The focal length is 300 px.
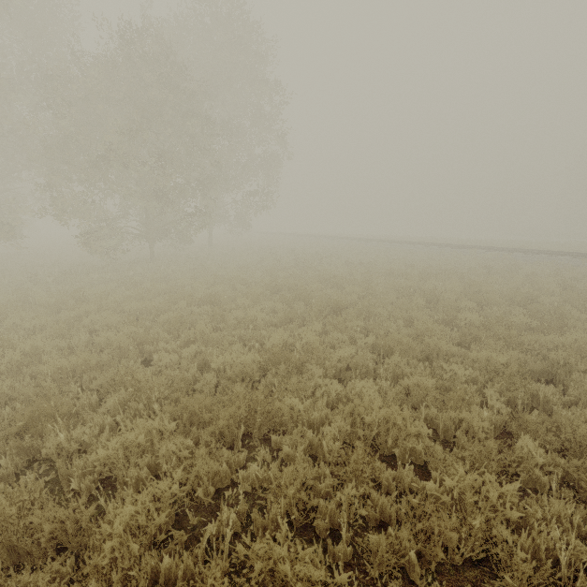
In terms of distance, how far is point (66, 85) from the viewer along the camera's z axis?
1356 centimetres

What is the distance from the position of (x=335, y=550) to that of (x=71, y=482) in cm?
318

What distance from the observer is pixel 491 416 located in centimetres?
440

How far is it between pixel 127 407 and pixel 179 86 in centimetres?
1519

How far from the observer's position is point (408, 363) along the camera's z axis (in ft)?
20.7

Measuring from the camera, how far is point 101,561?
2.57 m

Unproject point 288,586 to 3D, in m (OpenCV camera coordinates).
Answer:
(-0.04, 2.34, 2.38)

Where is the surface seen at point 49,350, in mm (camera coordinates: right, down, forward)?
(-5303, 1242, 6461)

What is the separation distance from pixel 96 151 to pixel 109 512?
17.1 meters

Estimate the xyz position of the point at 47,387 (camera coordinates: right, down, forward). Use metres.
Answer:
(-3.97, 1.51, 4.79)

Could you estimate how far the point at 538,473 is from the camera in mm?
3557

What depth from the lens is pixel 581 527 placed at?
3.07m

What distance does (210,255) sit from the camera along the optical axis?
65.9ft

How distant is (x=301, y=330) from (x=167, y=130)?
14.2 metres

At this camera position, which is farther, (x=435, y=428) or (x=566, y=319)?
(x=566, y=319)

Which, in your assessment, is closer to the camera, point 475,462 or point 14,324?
point 475,462

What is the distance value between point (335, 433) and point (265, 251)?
63.4 feet

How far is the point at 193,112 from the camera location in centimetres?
1526

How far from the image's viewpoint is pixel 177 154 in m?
17.0

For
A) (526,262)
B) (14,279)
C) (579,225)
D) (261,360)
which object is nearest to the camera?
(261,360)

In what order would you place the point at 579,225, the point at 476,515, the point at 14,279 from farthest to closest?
the point at 579,225
the point at 14,279
the point at 476,515

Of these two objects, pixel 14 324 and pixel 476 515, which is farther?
pixel 14 324

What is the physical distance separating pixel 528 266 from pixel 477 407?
16489 mm
